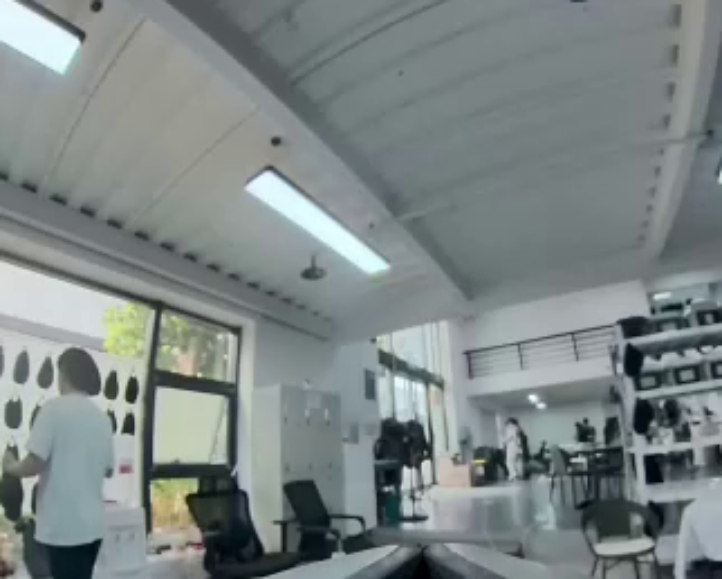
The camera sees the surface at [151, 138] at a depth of 76.0 inches.
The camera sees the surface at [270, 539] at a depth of 97.5 inches.
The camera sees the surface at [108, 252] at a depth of 99.3 inches.
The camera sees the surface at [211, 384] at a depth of 131.0 inches.
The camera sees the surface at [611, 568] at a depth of 64.9 inches.
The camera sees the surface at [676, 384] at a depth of 73.4 inches.
